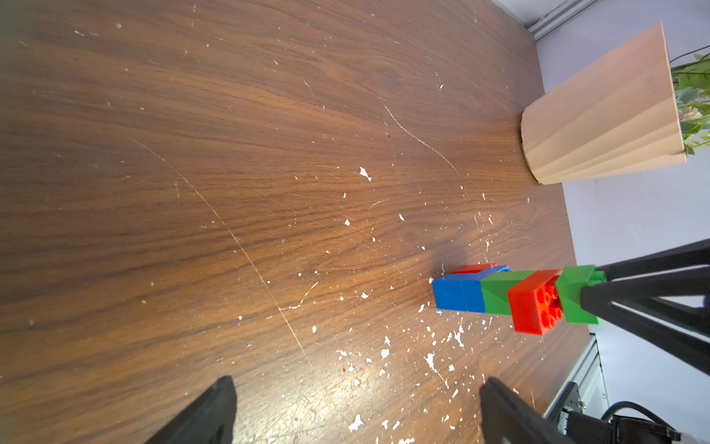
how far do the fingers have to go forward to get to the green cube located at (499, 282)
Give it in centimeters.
12.6 centimeters ahead.

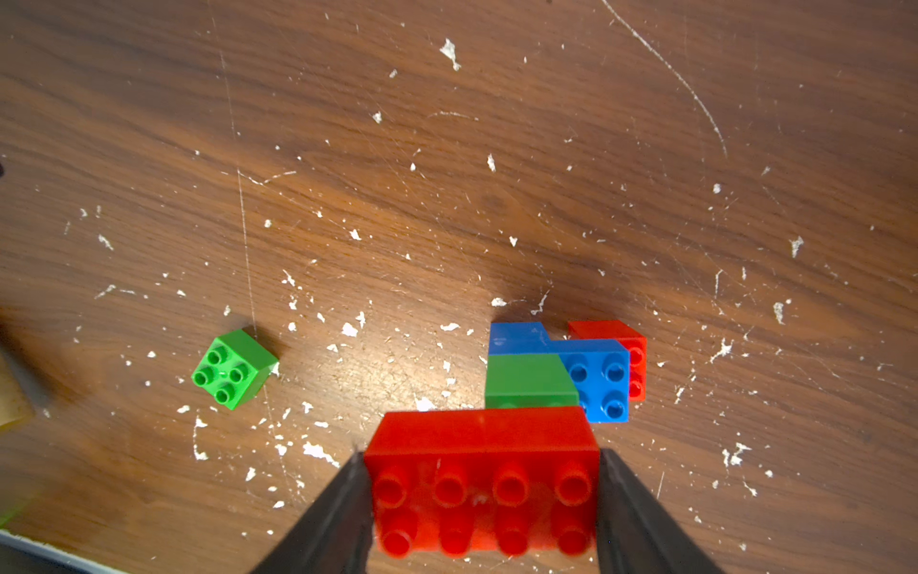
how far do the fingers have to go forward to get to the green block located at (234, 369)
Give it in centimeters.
8.8 centimeters ahead.

